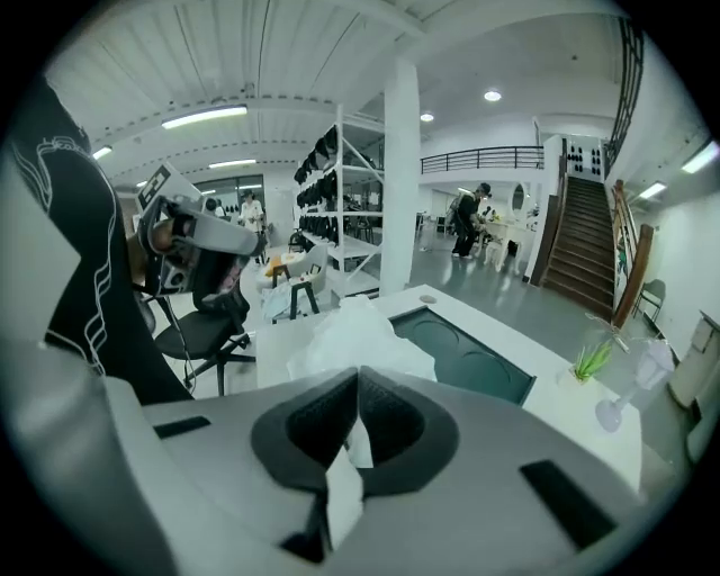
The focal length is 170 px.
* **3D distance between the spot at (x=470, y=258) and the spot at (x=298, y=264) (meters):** 3.18
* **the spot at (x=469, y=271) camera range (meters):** 2.31
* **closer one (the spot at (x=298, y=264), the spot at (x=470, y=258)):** spot at (x=298, y=264)
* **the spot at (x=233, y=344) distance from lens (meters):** 1.15
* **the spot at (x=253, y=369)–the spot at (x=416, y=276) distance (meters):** 2.06
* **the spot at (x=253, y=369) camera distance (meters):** 1.07
